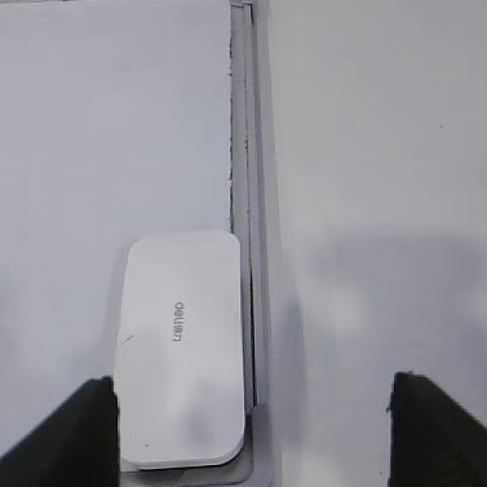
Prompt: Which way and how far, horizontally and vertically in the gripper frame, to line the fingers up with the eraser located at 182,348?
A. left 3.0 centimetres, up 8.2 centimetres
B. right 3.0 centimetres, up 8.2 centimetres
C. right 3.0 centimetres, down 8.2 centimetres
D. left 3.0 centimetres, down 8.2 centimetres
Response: D. left 3.0 centimetres, down 8.2 centimetres

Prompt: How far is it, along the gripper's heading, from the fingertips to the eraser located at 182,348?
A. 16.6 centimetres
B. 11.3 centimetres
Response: A. 16.6 centimetres

